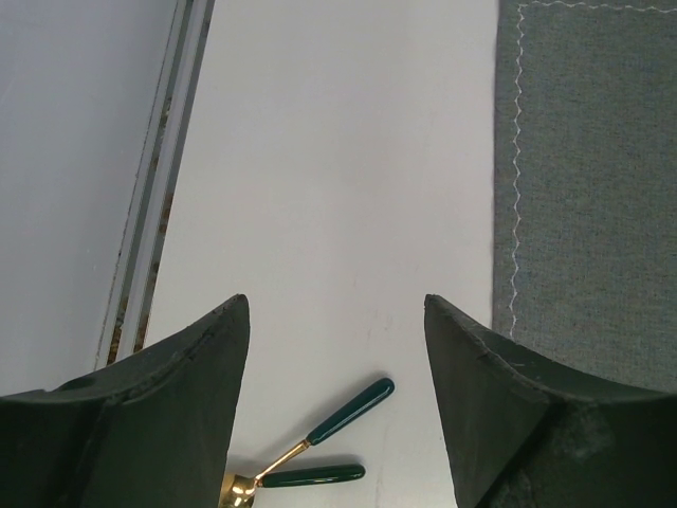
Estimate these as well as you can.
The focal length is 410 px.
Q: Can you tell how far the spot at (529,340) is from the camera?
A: ~358mm
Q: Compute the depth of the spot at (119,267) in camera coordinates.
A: ~419mm
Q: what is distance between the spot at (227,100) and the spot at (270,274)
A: ~183mm
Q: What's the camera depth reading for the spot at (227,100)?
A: ~412mm
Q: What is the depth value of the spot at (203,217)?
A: ~391mm
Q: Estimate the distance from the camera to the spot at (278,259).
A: ~380mm
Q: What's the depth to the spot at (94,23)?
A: ~354mm
